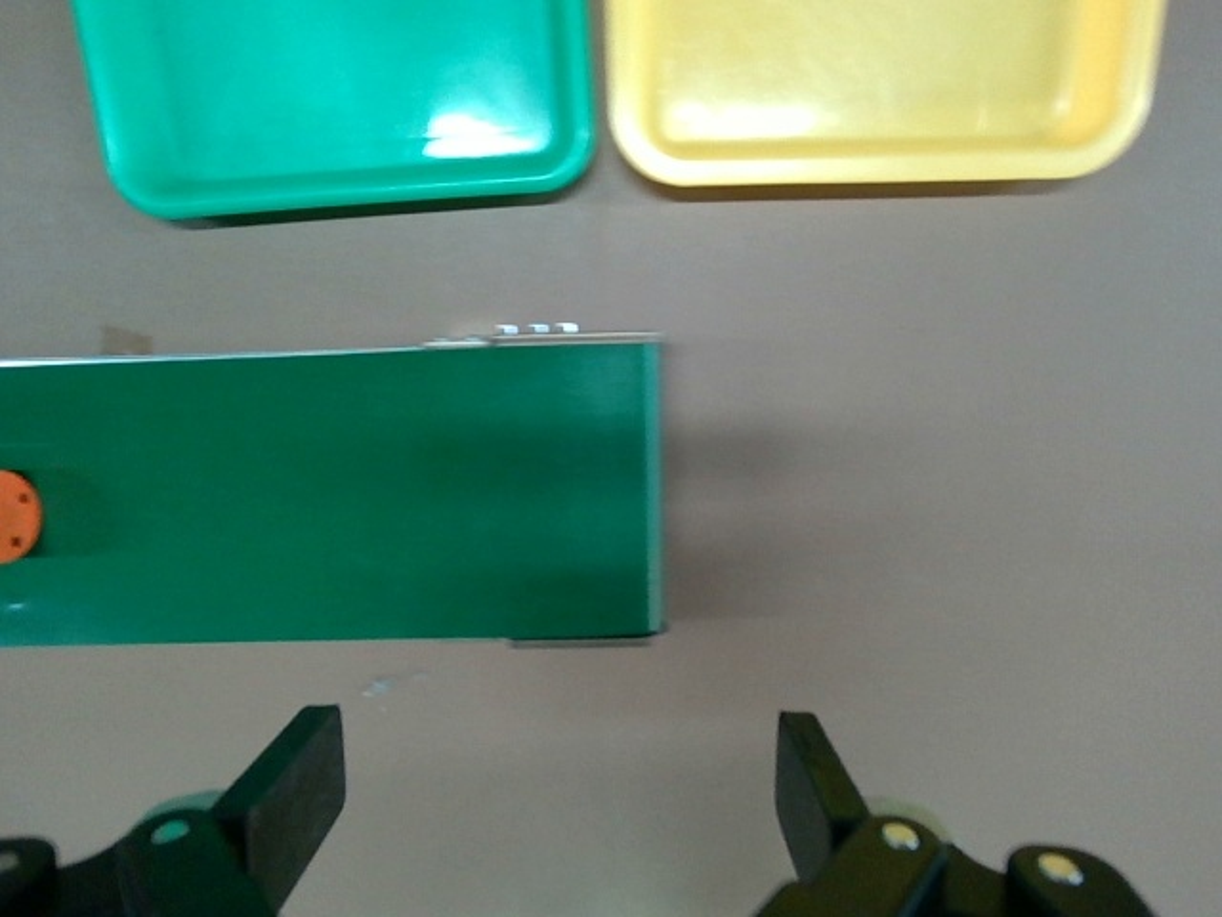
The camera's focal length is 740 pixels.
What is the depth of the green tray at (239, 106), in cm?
37.6
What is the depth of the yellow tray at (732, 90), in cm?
36.7
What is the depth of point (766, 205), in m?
0.399
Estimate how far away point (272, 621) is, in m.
0.379
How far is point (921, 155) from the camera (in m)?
0.377
